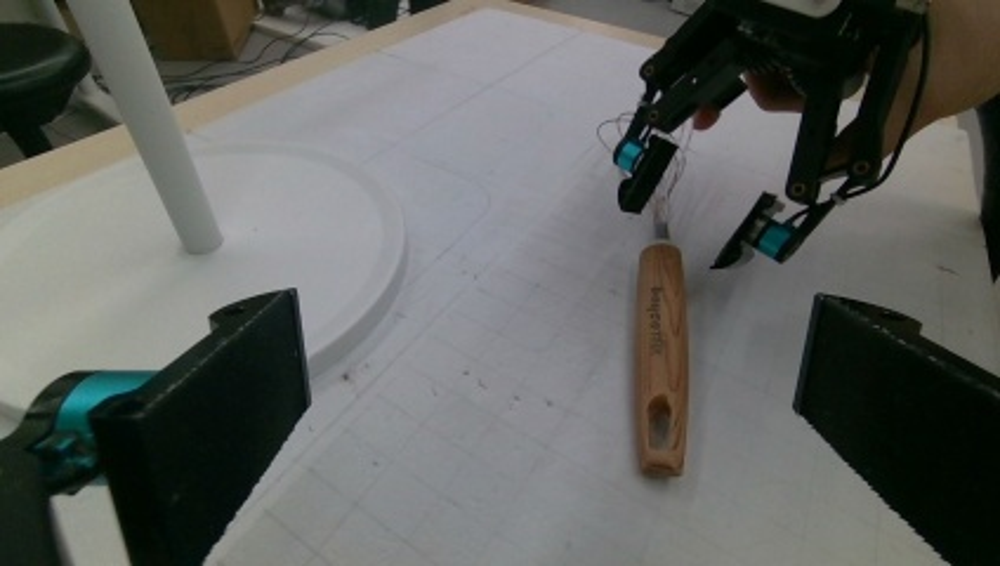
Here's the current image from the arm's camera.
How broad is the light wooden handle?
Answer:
0.023 meters
